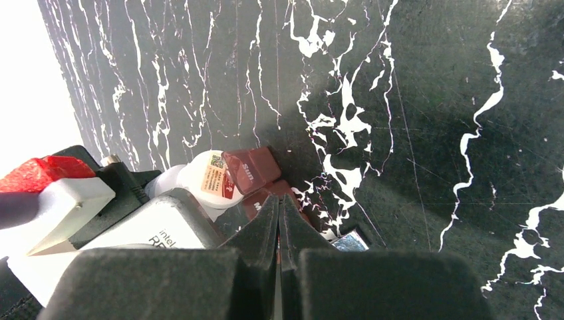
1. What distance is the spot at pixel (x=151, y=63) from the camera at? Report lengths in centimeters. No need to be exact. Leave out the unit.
30
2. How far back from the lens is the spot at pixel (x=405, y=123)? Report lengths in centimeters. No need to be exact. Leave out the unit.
14
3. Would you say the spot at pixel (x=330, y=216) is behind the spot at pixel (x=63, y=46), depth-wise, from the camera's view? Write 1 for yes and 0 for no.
0
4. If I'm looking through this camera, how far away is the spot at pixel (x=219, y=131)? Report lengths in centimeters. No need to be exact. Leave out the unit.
25
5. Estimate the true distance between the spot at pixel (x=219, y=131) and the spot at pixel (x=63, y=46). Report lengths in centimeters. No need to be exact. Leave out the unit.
41
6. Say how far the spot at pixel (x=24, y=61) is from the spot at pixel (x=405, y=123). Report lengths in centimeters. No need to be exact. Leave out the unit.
68
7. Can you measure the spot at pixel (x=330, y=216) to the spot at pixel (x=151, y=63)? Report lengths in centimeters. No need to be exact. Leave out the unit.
24
